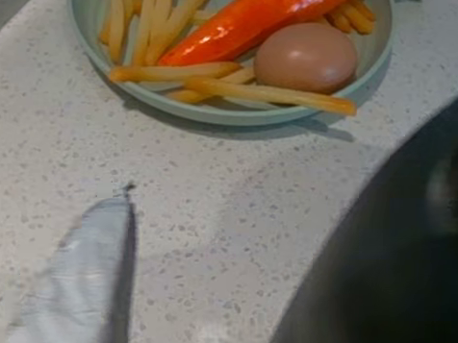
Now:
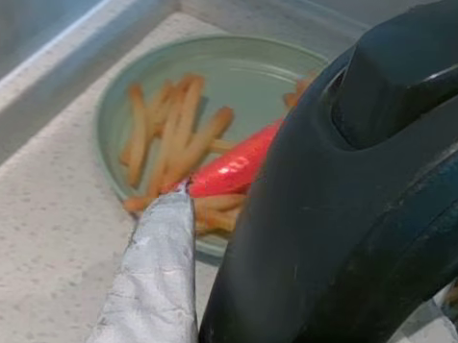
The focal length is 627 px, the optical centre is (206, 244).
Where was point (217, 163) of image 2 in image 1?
[201, 32]
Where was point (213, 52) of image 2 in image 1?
out of view
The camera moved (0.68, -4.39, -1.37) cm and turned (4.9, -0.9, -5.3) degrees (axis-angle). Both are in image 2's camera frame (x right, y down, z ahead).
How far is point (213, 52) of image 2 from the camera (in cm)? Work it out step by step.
In image 1: out of view, so can't triangulate
Depth ≈ 48.0 cm
